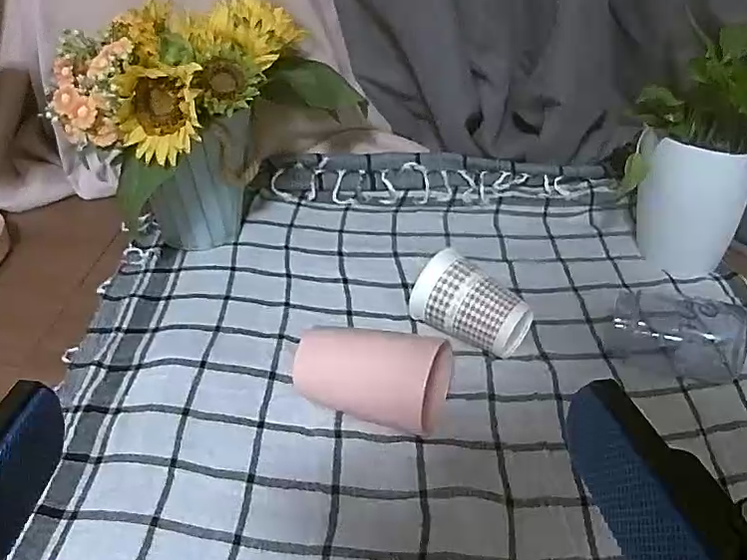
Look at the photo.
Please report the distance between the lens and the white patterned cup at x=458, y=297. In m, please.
~0.502 metres
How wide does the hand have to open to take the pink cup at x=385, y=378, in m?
~0.066 metres
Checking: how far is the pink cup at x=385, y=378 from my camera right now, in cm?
~41.2 centimetres
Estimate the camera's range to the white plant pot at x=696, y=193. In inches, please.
~21.0 inches
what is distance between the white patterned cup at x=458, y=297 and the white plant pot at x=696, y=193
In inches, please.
~11.1 inches
